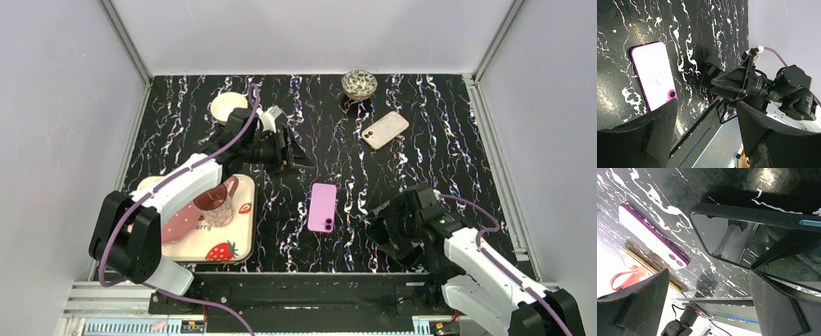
(1) How far would my fingertips travel in a straight line to get to the teal side button at pixel (811, 223)?
Solution: 4.0 inches
